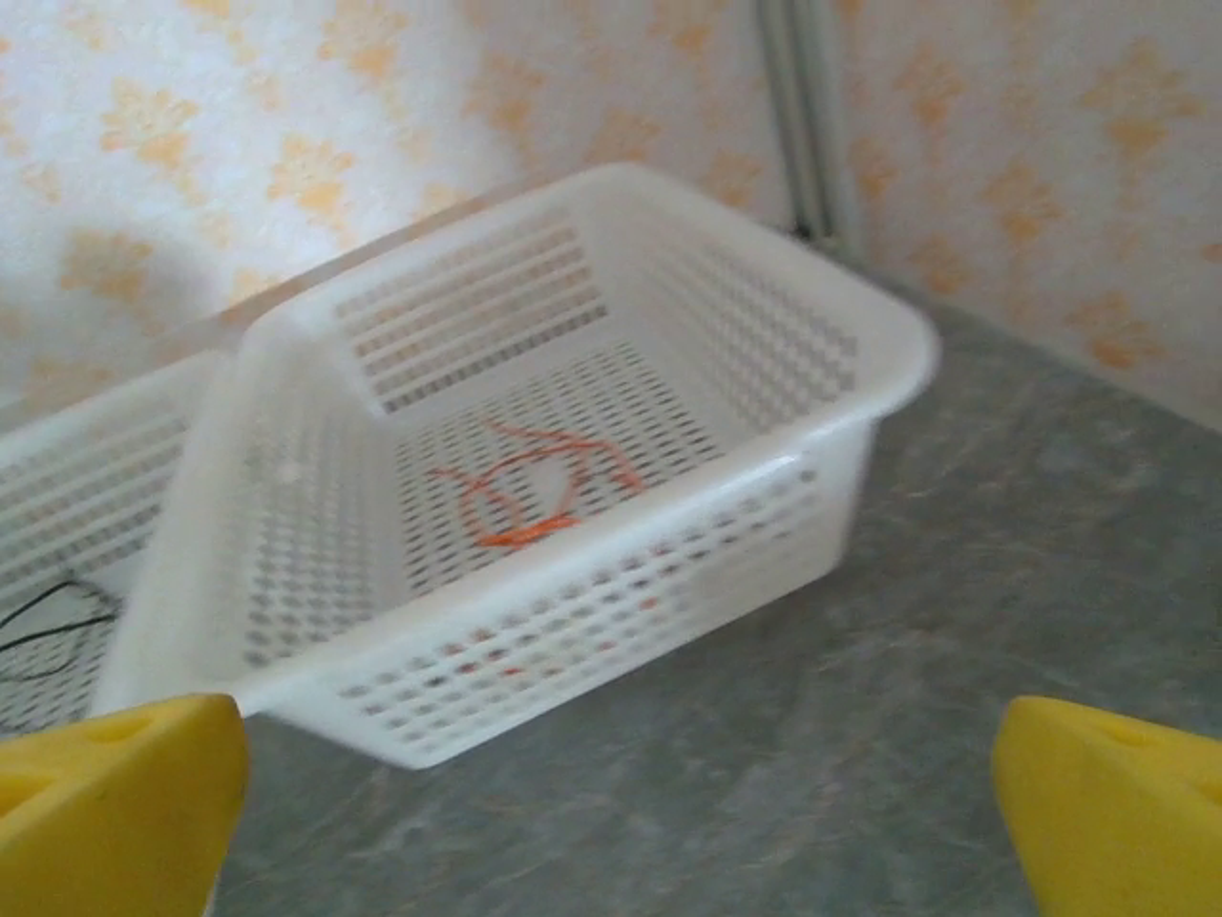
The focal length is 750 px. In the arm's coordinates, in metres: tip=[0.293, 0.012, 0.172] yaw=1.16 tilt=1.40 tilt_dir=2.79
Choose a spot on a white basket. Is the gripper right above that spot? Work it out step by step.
White basket: pixel (573, 621)
Going straight down, the gripper lands: below the image
Error right in the image ≈ -0.049 m
Error up in the image ≈ 0.108 m
Image right, in the arm's axes = (cos(yaw), sin(yaw)) = (cos(1.16), sin(1.16)) = (0.399, 0.917)
Image up, in the arm's axes = (-sin(yaw), cos(yaw)) = (-0.917, 0.399)
Move = error right × image right + error up × image up = -0.049 × (0.399, 0.917) + 0.108 × (-0.917, 0.399) = (-0.119, -0.002) m
Goal = tip + move = (0.293, 0.012) + (-0.119, -0.002) = (0.174, 0.010) m
Length of the move = √((-0.119)² + (-0.002)²) = 0.119 m
Lined up (within 0.02 m)? 0.119 ≥ 0.02, so no
